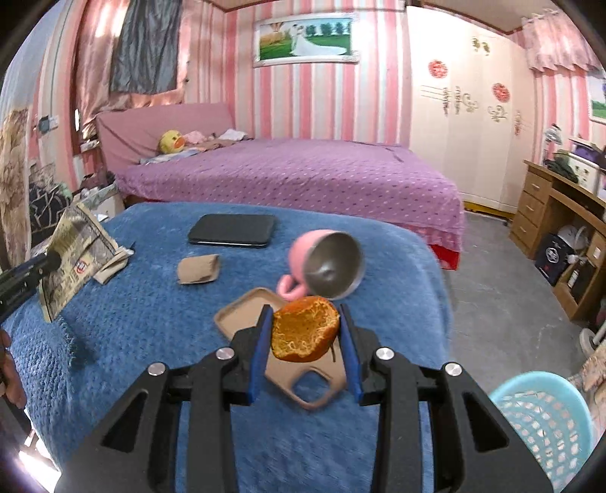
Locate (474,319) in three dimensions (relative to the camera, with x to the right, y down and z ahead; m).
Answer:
(0.780, 0.323, 0.817)

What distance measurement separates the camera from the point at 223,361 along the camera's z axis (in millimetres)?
69

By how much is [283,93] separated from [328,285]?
295.6 centimetres

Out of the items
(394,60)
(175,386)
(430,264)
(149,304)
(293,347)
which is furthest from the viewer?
(394,60)

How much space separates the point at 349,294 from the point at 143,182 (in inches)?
57.35

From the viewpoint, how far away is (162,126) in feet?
5.410

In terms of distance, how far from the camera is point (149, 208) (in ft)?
1.652

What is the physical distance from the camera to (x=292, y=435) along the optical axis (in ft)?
0.435

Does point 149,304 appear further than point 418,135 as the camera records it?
No

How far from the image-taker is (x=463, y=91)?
1455mm

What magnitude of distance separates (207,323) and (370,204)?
82.3 centimetres

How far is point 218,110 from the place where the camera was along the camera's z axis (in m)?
2.466

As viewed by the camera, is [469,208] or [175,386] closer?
[175,386]

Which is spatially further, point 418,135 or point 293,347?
point 418,135

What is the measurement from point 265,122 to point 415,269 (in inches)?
117.72

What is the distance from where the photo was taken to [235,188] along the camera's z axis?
40.53 inches

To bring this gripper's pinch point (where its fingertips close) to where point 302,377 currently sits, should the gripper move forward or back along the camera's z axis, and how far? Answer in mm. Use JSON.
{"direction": "forward", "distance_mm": 51}

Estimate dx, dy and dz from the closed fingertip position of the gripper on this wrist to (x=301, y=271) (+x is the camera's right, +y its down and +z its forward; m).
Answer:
(-0.003, -0.013, 0.112)

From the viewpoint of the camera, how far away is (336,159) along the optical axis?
1.126 meters

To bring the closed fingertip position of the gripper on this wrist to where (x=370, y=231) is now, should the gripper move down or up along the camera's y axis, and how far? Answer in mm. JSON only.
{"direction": "up", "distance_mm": 65}

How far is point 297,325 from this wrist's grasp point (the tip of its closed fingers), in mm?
26

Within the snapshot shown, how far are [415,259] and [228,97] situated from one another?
3308 mm

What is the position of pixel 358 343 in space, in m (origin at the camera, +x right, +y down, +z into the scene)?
(0.021, 0.036, 0.083)

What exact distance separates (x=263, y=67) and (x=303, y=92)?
0.660m

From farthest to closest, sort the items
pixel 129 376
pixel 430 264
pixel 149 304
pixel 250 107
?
pixel 250 107 > pixel 430 264 > pixel 149 304 > pixel 129 376

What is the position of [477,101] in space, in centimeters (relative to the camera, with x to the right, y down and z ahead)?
(170.3, -144.2, 145.1)

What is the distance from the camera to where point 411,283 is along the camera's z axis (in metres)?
0.279
